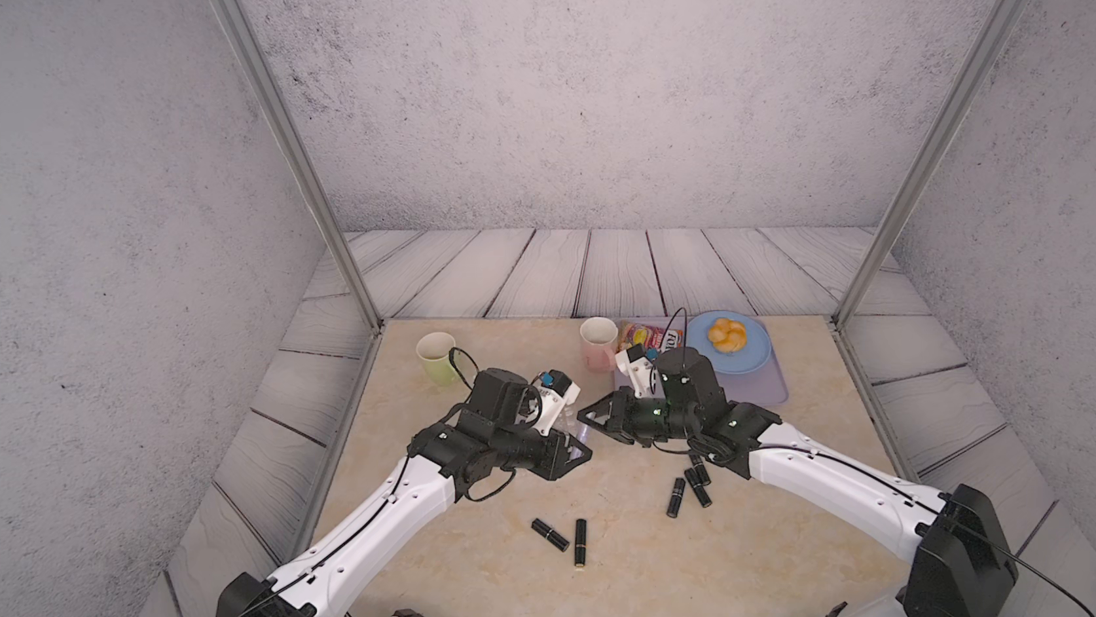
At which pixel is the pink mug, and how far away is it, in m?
(597, 335), 1.072 m
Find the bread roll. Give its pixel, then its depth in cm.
(727, 336), 115.0 cm
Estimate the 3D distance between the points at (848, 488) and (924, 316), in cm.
67.8
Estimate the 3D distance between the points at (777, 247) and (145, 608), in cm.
123.6
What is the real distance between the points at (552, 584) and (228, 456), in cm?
55.0
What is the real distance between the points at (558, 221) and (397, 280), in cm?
42.4
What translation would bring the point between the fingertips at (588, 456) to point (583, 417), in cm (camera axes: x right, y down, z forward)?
-0.8, -6.1, -1.8
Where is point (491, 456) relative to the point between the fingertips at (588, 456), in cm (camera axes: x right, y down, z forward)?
-11.9, -3.3, -16.5
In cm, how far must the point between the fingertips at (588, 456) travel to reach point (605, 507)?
21.1
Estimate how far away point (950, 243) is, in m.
0.913
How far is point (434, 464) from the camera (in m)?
0.538
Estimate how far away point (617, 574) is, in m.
0.849
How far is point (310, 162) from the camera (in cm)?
95.2
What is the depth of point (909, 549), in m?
0.448
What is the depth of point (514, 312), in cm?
126.0
